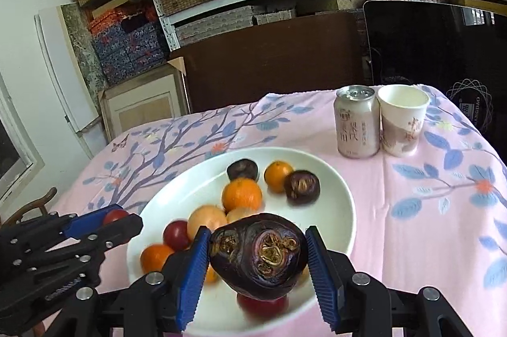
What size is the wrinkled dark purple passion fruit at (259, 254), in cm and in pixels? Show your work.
Actual size ≈ 4.4 cm
Edge pixels: (216, 229), (298, 277)
Apparent size = √((298 - 216)² + (277 - 229)²) = 95 px
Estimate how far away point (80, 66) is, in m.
1.142
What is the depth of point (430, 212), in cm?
21.8
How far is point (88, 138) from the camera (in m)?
1.272
